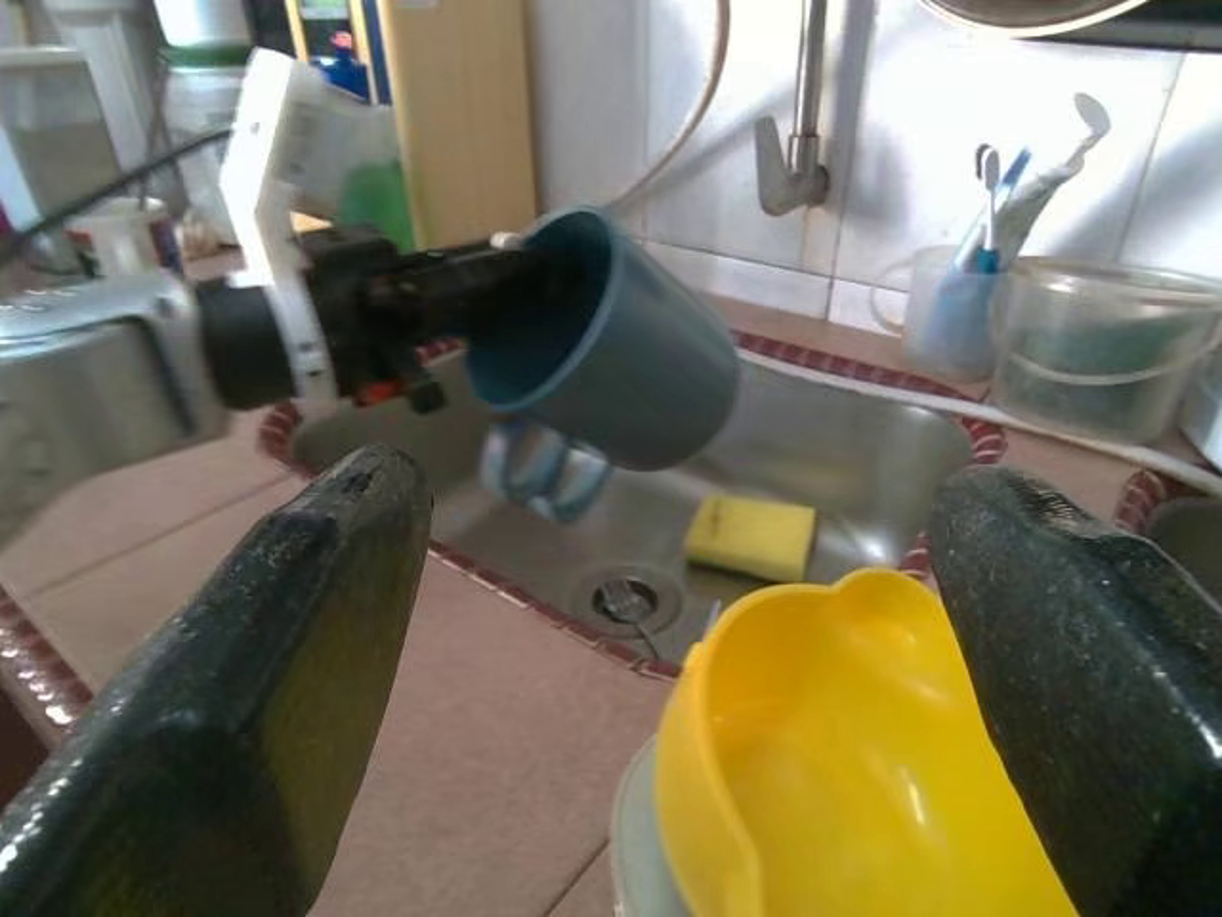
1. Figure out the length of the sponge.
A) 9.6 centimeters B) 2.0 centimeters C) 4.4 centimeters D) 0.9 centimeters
A
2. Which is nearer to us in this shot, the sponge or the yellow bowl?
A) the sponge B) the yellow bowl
B
